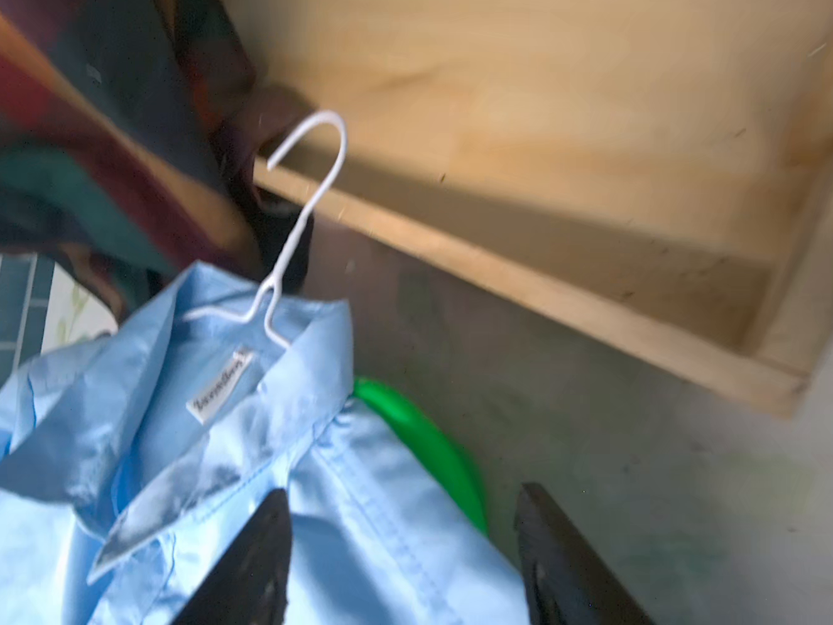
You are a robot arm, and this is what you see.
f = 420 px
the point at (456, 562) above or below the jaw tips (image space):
below
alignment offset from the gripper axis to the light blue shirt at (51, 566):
162 millimetres left / 120 millimetres down
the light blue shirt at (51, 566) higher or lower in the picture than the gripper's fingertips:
lower
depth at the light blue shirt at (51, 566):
198 millimetres
